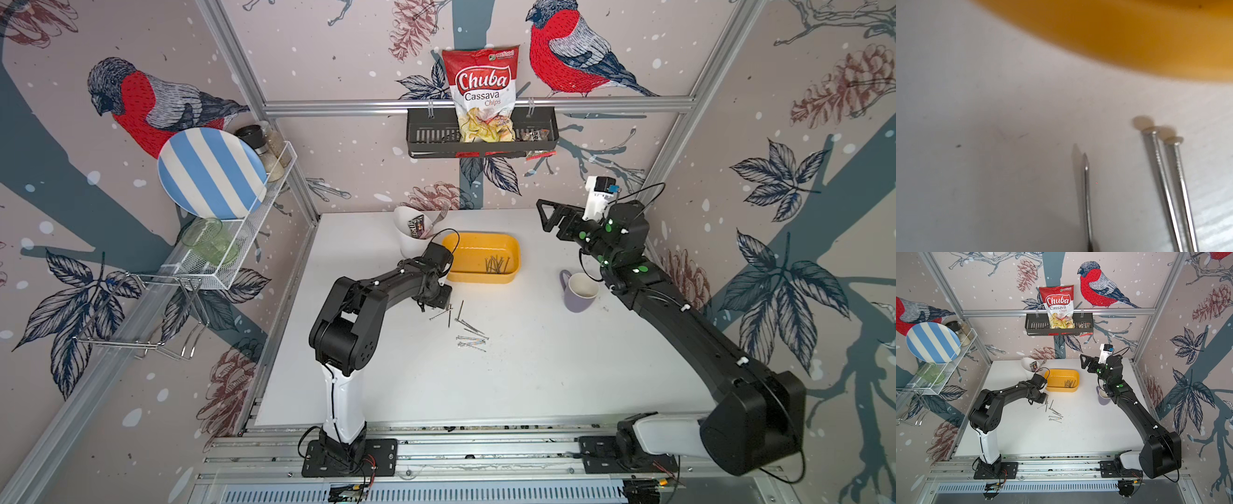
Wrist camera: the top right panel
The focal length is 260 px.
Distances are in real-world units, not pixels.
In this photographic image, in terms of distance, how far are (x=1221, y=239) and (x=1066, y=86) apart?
2.67 inches

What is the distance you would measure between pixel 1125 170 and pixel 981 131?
47 mm

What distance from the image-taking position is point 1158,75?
73 mm

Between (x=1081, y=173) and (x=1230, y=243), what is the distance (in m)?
0.053

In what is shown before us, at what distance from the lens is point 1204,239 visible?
0.256ft

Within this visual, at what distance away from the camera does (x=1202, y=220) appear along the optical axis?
7.7 cm

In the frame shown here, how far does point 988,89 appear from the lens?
0.083m

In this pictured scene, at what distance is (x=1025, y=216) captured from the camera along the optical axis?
85mm

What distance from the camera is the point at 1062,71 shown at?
78 millimetres

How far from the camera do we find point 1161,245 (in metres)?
0.080

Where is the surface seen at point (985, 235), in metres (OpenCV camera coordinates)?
(-0.025, 0.034, 0.088)

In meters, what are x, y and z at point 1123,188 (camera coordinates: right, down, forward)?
(0.019, 0.018, 0.079)

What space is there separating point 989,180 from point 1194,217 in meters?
0.067

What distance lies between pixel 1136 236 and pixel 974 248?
2.10 inches

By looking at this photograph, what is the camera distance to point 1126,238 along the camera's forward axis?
80mm

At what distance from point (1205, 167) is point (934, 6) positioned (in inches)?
3.70

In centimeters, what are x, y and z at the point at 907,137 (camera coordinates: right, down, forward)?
(-4.9, 0.3, 8.9)

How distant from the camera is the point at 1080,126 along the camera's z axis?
80 mm
